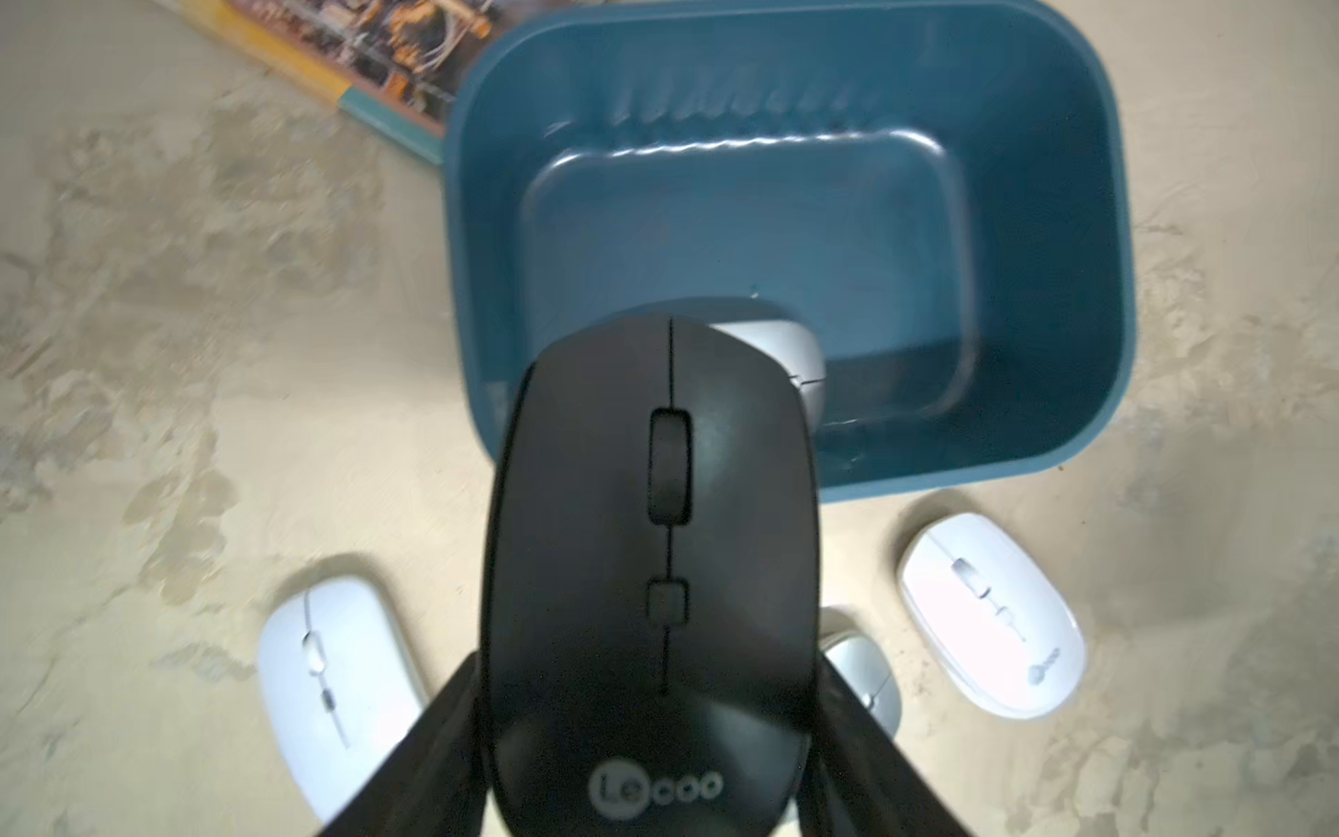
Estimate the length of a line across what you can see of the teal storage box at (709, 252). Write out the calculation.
Real size ≈ 24.5 cm
Opposite edges: (449, 252), (1130, 252)
Size in the image = 1130 − 449 = 681 px
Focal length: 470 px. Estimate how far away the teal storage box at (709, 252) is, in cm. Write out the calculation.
Distance from the camera = focal length × real size / size in the image = 470 × 24.5 / 681 = 16.9 cm
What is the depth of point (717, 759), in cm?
6.9
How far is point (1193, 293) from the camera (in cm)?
24.3
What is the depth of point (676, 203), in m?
0.212
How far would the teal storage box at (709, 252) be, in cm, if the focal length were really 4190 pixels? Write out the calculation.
Distance from the camera = focal length × real size / size in the image = 4190 × 24.5 / 681 = 150.7 cm
